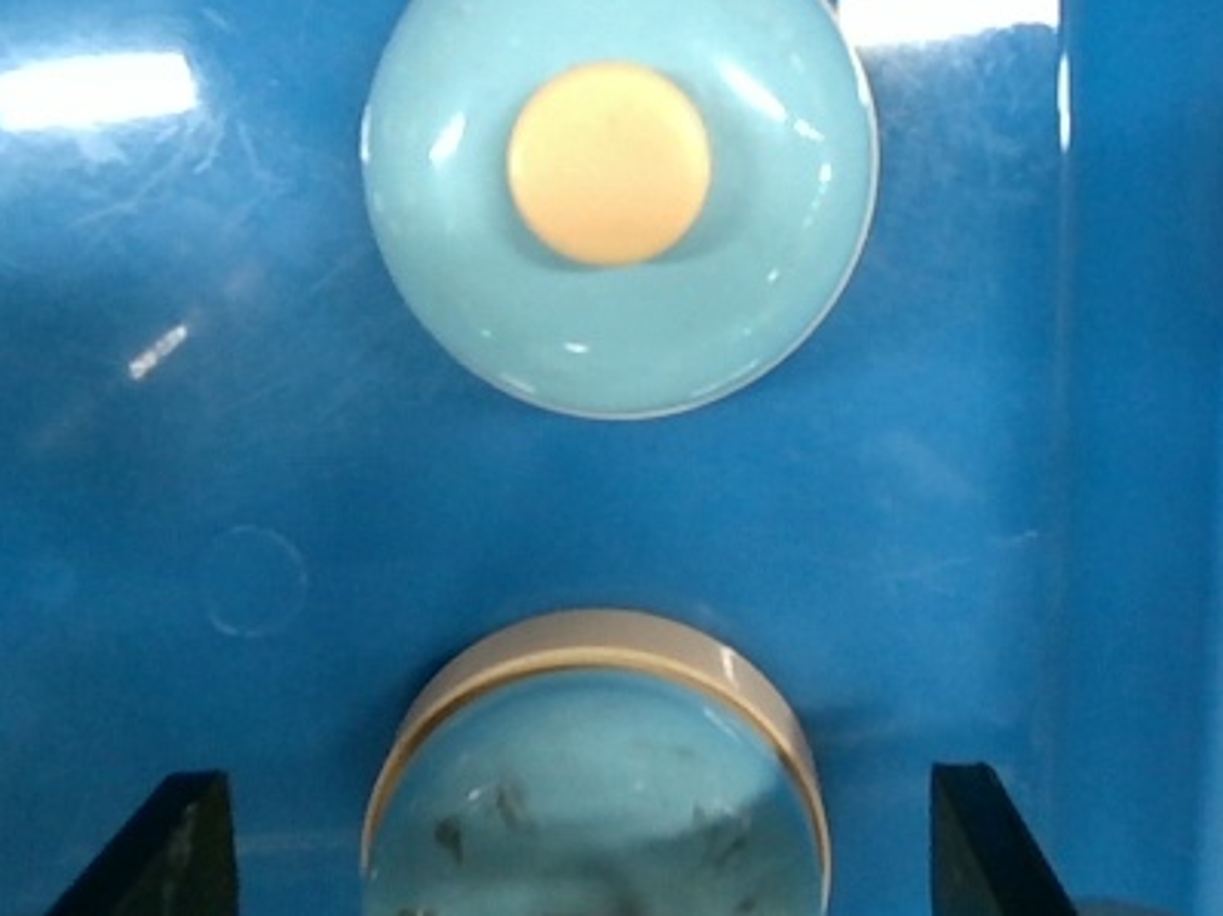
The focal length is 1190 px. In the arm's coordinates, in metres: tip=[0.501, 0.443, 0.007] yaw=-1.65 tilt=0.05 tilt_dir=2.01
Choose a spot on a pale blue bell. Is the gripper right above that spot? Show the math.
Pale blue bell: pixel (602, 856)
Where the gripper would land: (582, 788)
Offset right in the picture ~ 0.006 m
Offset up in the picture ~ 0.006 m (as if seen from straight overhead; perspective puts the point's pixel below the landing spot)
Picture right, in the arm's axes = (cos(yaw), sin(yaw)) = (cos(-1.65), sin(-1.65)) = (-0.079, -0.997)
Picture up, in the arm's axes = (-sin(yaw), cos(yaw)) = (0.997, -0.079)
Move = offset right * picture right + offset up * picture up = 0.006 * (-0.079, -0.997) + 0.006 * (0.997, -0.079) = (0.006, -0.006) m
Target = tip + move = (0.501, 0.443) + (0.006, -0.006) = (0.507, 0.437) m
Length of the move = sqrt(0.006**2 + (-0.006)**2) = 0.008 m
Lined up (within 0.02 m)? 0.008 < 0.02, so yes
